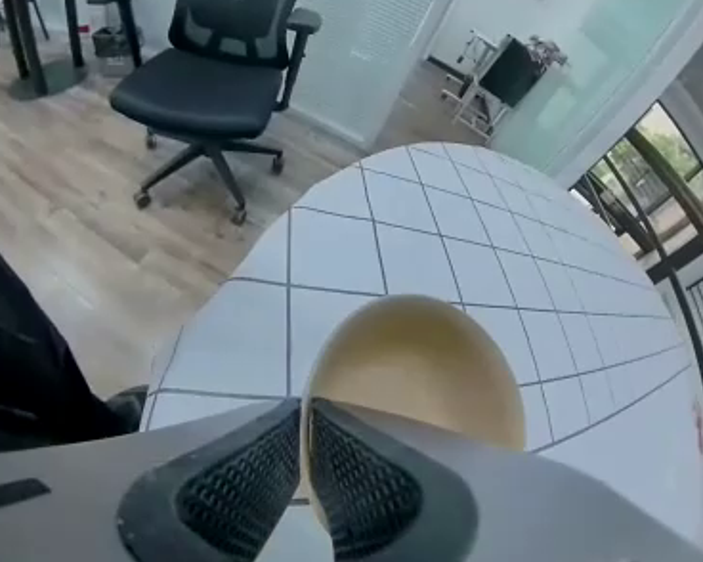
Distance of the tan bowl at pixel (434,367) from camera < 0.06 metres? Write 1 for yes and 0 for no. 0
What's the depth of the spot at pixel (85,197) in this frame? 0.813 metres
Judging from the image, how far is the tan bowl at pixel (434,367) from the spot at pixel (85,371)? 0.949 metres
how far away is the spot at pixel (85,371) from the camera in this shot 0.607 metres
